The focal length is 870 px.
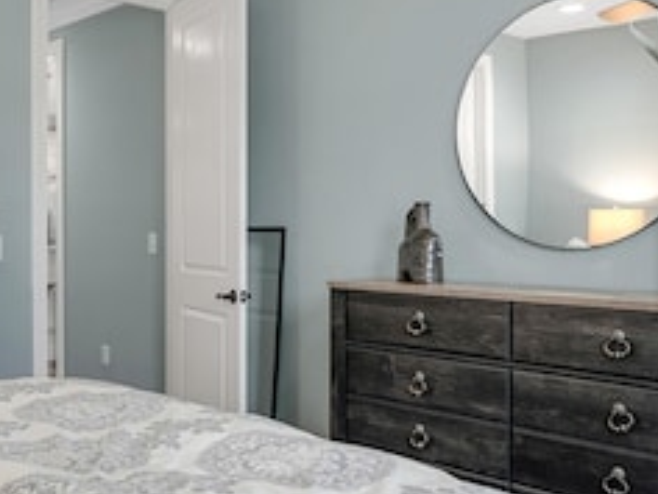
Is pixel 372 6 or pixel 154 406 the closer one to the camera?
pixel 154 406

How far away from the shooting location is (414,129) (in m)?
3.49

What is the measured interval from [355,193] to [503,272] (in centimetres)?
73

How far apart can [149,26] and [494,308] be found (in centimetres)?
302

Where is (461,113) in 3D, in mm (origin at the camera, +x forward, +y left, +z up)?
(3361, -459, 489)

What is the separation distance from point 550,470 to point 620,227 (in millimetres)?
834

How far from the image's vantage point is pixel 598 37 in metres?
3.06

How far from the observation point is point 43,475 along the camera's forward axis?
1.21 metres

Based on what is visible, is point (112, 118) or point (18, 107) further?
point (112, 118)

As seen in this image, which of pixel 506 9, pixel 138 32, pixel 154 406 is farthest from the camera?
pixel 138 32

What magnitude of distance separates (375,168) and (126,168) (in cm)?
198

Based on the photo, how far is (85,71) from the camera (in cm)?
535

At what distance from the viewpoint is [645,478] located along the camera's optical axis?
96.5 inches

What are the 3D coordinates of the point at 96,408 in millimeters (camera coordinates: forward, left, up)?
(1748, 487, -337)

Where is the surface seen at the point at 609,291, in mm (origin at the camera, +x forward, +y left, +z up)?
(2938, -849, -144)

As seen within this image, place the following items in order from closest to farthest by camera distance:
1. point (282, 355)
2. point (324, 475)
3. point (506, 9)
1. point (324, 475)
2. point (506, 9)
3. point (282, 355)

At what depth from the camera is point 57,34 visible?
5.51 m

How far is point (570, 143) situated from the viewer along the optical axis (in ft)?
10.2

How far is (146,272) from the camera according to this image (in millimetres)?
4817

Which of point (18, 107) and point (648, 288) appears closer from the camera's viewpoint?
point (648, 288)

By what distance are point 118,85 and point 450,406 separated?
3175 millimetres

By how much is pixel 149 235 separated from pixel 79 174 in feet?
2.90

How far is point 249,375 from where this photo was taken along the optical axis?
13.2 ft
